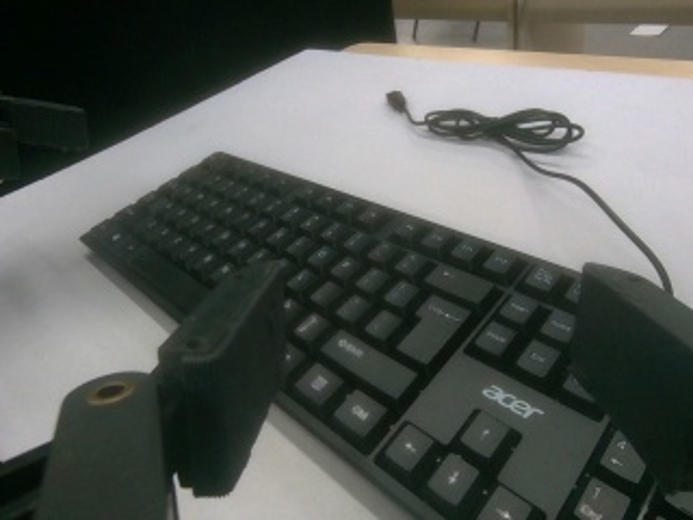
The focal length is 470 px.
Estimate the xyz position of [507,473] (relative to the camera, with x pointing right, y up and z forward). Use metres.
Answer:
(0.053, -0.071, 0.151)

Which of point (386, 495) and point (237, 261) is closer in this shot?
point (386, 495)

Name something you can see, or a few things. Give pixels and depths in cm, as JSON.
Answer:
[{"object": "Acer badge", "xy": [512, 401], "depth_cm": 17.0}]

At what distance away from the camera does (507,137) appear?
13.43 inches

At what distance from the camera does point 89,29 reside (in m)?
0.53

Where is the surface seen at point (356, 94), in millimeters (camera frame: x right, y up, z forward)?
(11, 174, 495)

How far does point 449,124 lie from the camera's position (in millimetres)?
382

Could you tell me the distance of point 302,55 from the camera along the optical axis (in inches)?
25.69

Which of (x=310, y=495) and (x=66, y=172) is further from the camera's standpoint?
(x=66, y=172)

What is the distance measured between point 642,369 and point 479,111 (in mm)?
370

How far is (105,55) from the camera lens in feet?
1.81

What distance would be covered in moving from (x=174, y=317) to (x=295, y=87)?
373 mm

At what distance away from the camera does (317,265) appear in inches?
10.04

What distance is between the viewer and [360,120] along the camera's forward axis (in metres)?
0.44

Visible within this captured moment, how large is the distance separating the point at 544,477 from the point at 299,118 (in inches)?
16.15

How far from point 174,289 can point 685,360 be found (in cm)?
25.9

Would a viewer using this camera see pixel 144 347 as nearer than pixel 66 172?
Yes

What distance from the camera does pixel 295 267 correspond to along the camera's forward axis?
0.26 metres
